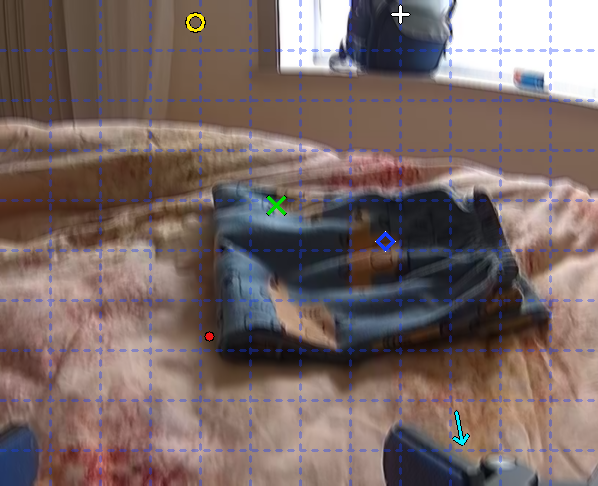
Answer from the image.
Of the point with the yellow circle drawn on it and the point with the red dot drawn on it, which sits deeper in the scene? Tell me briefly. That would be the point with the yellow circle drawn on it.
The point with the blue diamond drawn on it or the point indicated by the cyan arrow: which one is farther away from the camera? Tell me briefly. The point with the blue diamond drawn on it, by depth.
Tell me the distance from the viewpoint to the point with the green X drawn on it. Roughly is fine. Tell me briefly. Close to 438 millimeters.
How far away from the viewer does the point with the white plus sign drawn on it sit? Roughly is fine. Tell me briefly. 1644 millimeters or so.
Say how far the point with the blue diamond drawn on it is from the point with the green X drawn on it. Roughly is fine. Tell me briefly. Best guess: 95 millimeters.
